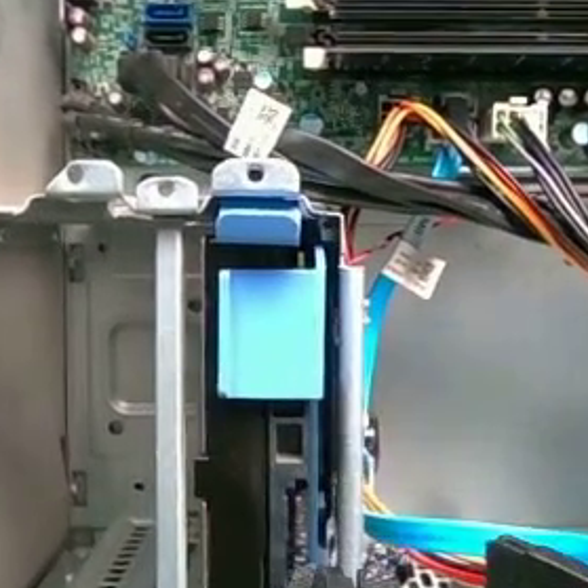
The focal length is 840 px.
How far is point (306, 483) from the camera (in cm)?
17.5
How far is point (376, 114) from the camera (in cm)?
30.0
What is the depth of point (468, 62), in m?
0.286
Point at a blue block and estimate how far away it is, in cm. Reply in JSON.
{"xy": [272, 308], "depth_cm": 16.7}
